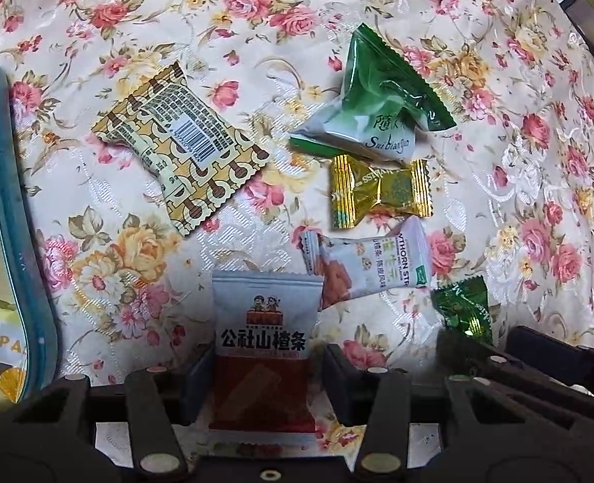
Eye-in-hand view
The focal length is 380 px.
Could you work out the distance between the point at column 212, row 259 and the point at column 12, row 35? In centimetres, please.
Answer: 19.8
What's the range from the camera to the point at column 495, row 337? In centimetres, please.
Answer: 18.8
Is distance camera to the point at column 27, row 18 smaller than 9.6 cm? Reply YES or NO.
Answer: NO
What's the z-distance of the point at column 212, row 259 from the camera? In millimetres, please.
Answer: 167
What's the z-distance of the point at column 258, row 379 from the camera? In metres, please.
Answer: 0.149
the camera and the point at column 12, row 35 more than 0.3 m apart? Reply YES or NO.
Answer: NO
